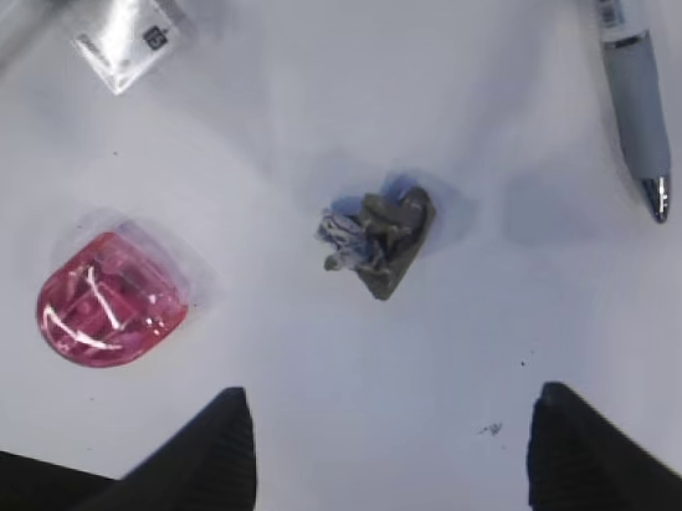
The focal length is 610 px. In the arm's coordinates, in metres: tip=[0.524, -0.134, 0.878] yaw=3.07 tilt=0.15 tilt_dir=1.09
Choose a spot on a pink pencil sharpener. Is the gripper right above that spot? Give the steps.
Pink pencil sharpener: pixel (109, 300)
Where the gripper would land: (395, 268)
Gap right in the image ≈ -0.087 m
Gap up in the image ≈ -0.020 m
Image right, in the arm's axes = (cos(yaw), sin(yaw)) = (cos(3.07), sin(3.07)) = (-0.997, 0.072)
Image up, in the arm's axes = (-sin(yaw), cos(yaw)) = (-0.072, -0.997)
Move = gap right * image right + gap up * image up = -0.087 * (-0.997, 0.072) + (-0.020) * (-0.072, -0.997) = (0.088, 0.014) m
Goal = tip + move = (0.524, -0.134) + (0.088, 0.014) = (0.612, -0.120) m
Distance to move = sqrt(0.088^2 + 0.014^2) = 0.089 m
Lined up (within 0.02 m)? 0.089 >= 0.02, so no
